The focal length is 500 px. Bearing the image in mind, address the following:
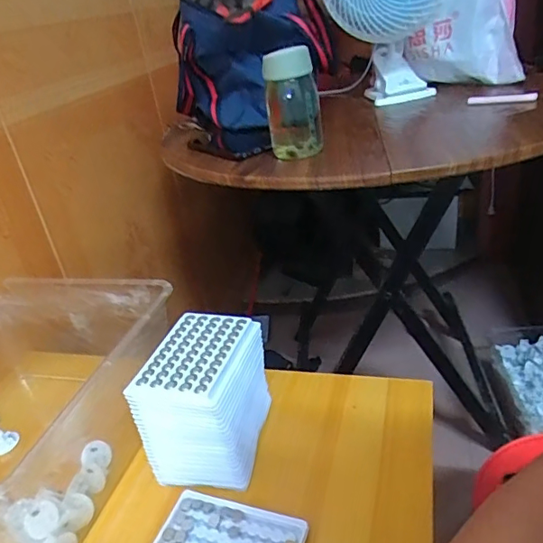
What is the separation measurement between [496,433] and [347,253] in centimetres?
72.5

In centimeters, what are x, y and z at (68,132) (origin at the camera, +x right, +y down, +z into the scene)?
(-33.6, -23.0, 82.6)

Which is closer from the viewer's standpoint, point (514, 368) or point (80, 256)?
point (80, 256)

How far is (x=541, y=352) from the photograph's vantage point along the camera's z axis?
113.9cm

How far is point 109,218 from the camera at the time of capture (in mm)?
939

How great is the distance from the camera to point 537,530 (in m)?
0.320

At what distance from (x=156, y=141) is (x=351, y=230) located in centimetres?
66.7

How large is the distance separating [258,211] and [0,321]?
0.891 metres

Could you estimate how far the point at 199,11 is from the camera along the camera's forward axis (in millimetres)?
698

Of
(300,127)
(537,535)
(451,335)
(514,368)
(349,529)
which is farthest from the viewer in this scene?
(451,335)

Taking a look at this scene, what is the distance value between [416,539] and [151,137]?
0.870 m

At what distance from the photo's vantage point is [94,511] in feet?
1.608

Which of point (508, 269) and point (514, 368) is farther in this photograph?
point (508, 269)

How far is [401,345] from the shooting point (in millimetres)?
1425

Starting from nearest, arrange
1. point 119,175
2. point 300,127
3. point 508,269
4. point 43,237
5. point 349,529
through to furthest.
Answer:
point 349,529
point 300,127
point 43,237
point 119,175
point 508,269

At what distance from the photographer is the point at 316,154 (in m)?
0.672

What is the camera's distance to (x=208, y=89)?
0.802m

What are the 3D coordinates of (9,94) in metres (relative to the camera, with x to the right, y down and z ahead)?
(-0.370, -0.250, 0.706)

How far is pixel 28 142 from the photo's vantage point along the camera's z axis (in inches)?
29.38

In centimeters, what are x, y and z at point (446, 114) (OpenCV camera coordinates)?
(28.3, -25.4, 80.7)

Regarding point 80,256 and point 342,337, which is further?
point 342,337

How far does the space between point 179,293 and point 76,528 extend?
724mm

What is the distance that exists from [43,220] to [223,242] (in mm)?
757
